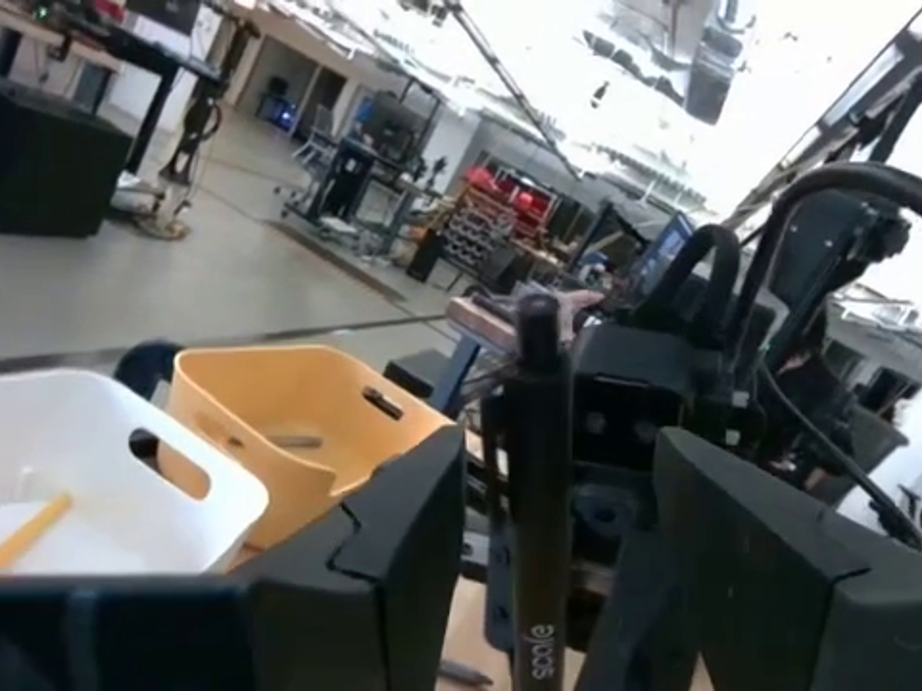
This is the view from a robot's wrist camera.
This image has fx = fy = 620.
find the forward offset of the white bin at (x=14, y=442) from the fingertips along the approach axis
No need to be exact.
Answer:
The white bin is 19 centimeters ahead.
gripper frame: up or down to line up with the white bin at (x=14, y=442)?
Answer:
Move down.
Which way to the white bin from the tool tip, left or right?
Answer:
Left, I think.
